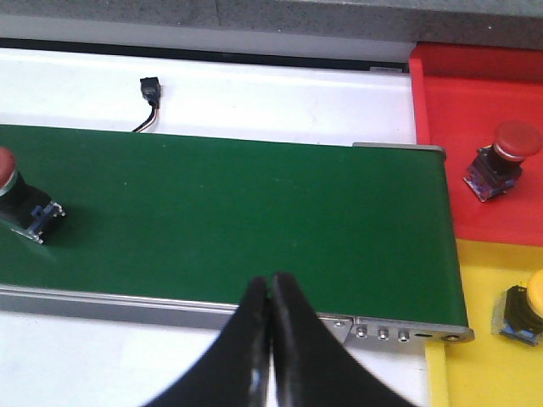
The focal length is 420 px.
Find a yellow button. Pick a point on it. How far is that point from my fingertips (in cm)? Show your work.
Where the fingertips would meet: pixel (279, 308), depth: about 11.7 cm
Yellow button: pixel (534, 292), depth: about 28.5 cm
Forward = object depth - fingertip depth = 28.5 - 11.7 = 16.8 cm
Right of the fingertips: about 17.7 cm
Down from the fingertips: about 3.5 cm
Distance = sqrt(forward^2 + right^2 + down^2) = sqrt(16.8^2 + 17.7^2 + 3.5^2) = 24.7 cm
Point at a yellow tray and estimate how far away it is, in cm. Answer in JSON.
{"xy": [495, 370], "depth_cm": 32.5}
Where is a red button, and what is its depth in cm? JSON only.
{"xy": [519, 140], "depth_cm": 35.0}
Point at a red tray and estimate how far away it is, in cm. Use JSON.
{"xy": [470, 89], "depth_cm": 48.5}
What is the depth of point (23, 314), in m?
0.358
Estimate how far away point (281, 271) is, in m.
0.303
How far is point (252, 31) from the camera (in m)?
0.471
